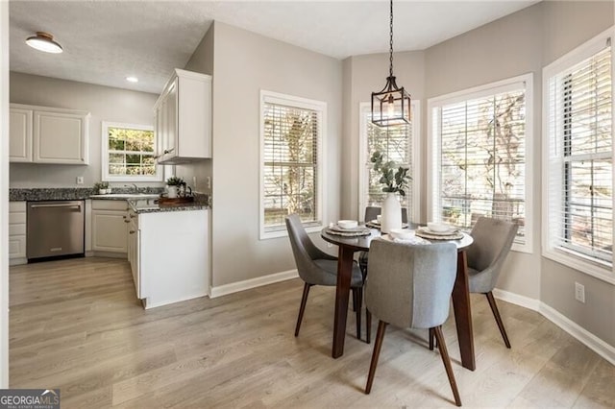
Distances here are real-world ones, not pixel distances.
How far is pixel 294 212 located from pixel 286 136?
929 mm

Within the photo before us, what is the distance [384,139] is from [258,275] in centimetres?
225

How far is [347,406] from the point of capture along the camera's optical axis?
1.57m

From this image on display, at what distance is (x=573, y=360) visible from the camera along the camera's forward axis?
196 centimetres

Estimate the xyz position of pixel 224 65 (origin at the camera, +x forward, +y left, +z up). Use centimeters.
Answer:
(304, 85, 142)

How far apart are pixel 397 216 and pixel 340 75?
2482mm

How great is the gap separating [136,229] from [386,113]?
8.08ft

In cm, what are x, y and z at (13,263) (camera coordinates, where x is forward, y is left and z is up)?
(411, 404, -81)

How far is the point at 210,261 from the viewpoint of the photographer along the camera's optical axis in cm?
309

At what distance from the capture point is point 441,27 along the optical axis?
310cm

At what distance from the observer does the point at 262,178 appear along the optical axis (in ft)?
11.0

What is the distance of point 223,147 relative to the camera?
3074 mm

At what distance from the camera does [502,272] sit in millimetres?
2984

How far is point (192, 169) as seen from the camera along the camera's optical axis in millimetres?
3926

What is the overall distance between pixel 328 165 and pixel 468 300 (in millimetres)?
2444

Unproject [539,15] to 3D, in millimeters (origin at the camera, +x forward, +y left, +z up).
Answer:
(2650, -2060, 1676)

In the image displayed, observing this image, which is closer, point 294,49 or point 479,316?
point 479,316

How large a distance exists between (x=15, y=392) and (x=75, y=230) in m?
3.65

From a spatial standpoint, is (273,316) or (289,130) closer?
(273,316)

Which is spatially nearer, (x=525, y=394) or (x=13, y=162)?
(x=525, y=394)

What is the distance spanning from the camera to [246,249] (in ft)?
10.7

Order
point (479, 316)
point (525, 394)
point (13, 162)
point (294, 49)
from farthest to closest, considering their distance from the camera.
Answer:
point (13, 162) > point (294, 49) > point (479, 316) > point (525, 394)

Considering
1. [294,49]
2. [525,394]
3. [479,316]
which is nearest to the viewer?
[525,394]
